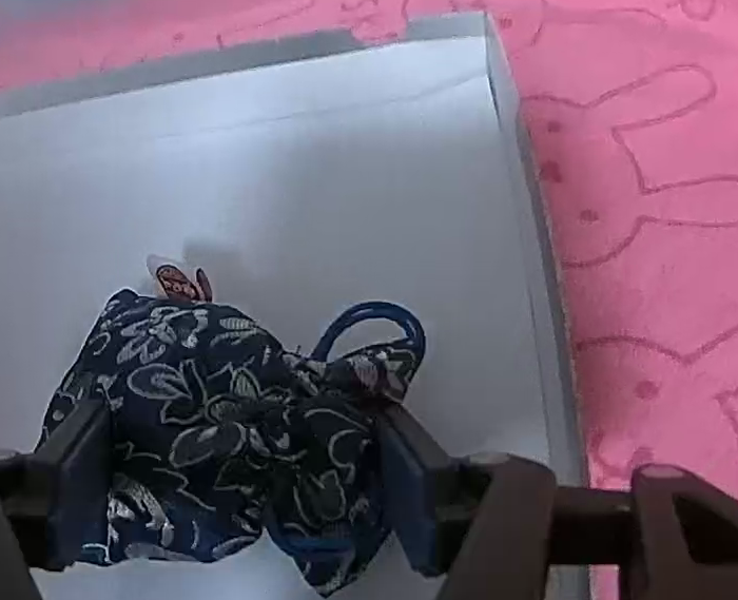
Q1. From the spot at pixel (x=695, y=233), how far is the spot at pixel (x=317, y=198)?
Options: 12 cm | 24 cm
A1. 12 cm

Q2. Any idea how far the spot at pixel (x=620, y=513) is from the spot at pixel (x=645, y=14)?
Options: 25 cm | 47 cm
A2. 25 cm

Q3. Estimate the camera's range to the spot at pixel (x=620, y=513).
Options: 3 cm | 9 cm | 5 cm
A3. 9 cm

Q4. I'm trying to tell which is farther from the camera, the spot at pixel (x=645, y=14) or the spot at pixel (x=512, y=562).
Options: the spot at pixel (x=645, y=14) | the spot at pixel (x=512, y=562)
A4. the spot at pixel (x=645, y=14)

